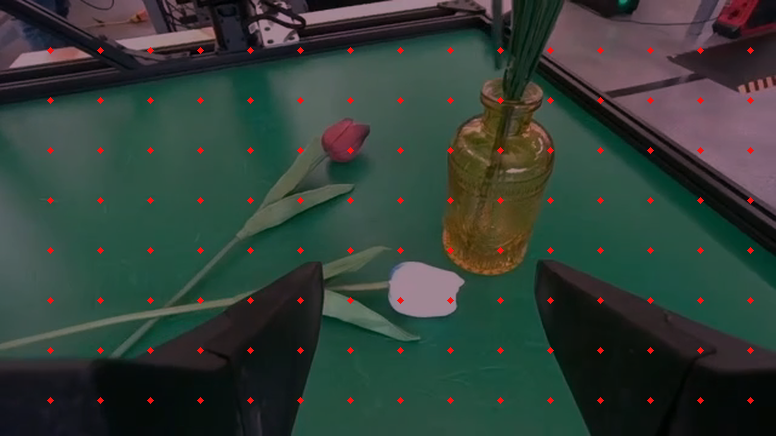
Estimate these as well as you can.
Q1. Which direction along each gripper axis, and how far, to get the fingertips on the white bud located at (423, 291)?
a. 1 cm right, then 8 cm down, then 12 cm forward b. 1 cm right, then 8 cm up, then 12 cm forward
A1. a.

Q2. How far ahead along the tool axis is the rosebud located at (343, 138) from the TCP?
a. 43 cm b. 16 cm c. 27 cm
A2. c.

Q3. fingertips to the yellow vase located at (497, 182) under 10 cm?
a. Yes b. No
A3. b.

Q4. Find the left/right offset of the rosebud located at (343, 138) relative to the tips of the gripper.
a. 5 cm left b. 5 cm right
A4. a.

